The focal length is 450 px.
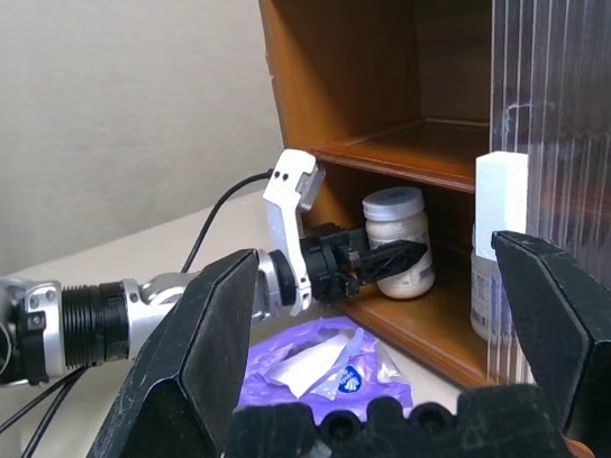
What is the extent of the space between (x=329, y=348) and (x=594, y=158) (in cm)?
21.4

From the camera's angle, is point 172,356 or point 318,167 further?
point 318,167

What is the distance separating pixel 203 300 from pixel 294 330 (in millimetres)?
281

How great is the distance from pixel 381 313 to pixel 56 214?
67.7 centimetres

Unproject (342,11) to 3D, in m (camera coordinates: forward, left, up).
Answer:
(0.381, -0.032, 0.192)

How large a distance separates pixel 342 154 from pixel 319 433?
31.8 centimetres

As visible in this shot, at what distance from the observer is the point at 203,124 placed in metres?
0.924

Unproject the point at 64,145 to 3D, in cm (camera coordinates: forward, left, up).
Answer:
(78.6, 42.8, 14.9)

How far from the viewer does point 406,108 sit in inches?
18.05

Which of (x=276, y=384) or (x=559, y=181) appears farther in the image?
(x=276, y=384)

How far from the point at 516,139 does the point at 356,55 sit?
22.7 centimetres

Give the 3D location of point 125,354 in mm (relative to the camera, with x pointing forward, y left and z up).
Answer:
(292, 118, -82)

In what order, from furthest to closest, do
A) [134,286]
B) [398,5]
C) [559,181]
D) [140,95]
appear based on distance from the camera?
1. [140,95]
2. [398,5]
3. [134,286]
4. [559,181]

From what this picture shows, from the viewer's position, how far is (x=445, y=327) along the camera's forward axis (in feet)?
1.176

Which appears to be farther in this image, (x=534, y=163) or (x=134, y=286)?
(x=134, y=286)

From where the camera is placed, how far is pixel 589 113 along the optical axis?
19.7 centimetres

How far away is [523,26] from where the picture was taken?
199 mm

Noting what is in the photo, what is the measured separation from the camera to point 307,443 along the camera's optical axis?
6.0 cm

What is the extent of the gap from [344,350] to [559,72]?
7.61 inches

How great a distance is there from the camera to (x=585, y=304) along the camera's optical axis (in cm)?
7.2

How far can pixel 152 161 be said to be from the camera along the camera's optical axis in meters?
0.883

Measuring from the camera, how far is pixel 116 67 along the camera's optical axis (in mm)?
796

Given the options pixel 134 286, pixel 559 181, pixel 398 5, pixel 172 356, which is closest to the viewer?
pixel 172 356
